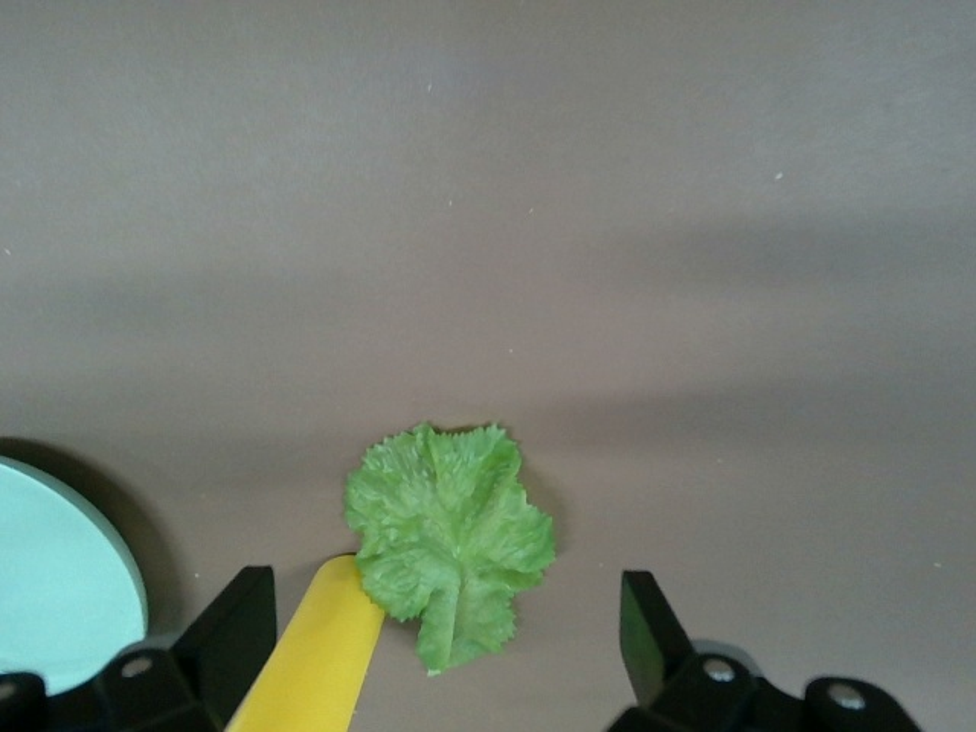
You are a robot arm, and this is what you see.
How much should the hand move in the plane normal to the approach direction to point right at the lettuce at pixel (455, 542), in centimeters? To center the lettuce at pixel (455, 542) on the tool axis, the gripper moves 0.8 cm to the left and 5.7 cm down.
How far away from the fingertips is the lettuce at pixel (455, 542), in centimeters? Estimated at 17.4 cm.
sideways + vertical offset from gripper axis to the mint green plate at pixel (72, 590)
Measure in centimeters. Move the gripper 25.0 cm to the left and 10.2 cm down.
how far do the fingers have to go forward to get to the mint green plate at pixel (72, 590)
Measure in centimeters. Roughly 19.4 cm ahead of the tips.
